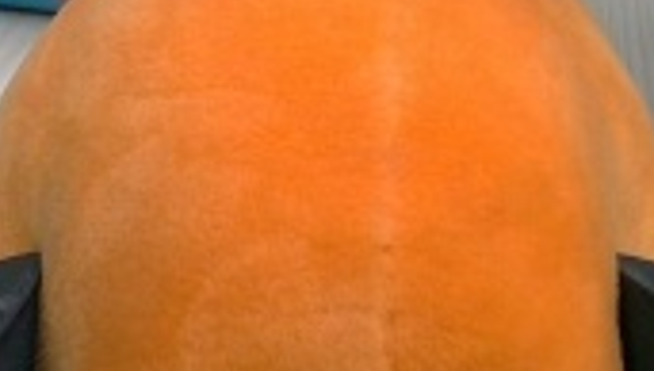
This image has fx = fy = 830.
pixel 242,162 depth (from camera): 3 in.
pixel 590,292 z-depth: 3 in.
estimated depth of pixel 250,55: 3 in.
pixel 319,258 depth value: 3 in.
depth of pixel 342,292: 3 in.
